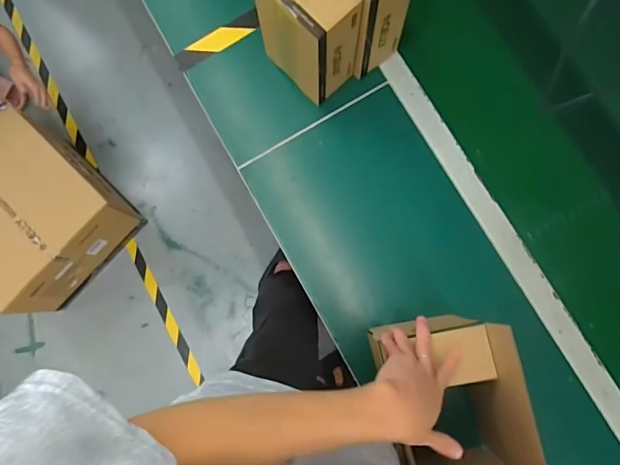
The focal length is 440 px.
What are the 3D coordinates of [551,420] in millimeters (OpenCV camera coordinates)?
(380, 301, 735)

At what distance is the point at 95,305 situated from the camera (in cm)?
149.7

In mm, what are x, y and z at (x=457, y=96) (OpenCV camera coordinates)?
(259, -241, 832)

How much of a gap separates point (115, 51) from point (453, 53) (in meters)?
1.39

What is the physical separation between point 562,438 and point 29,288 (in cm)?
129.6

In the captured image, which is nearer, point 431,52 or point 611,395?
point 611,395

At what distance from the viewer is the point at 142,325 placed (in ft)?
4.89

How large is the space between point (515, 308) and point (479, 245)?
11.6cm

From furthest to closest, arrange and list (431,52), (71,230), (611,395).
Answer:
(71,230)
(431,52)
(611,395)

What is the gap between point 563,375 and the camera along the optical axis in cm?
72.8

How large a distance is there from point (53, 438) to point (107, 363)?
4.571 ft

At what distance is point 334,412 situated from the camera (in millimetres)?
421

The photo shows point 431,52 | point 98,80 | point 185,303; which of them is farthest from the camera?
point 98,80

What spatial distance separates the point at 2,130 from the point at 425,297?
1.28 metres

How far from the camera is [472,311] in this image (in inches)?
31.71

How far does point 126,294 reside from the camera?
150.4 centimetres

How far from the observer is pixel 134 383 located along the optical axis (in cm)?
145.3

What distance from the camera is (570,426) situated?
72.5 cm

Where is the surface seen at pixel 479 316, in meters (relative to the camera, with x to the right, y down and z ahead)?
(0.291, 0.147, 0.797)

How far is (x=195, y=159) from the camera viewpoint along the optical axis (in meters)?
1.57

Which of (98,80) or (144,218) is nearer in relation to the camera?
(144,218)

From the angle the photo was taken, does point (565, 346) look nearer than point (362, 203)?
Yes

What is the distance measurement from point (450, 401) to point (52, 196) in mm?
1158
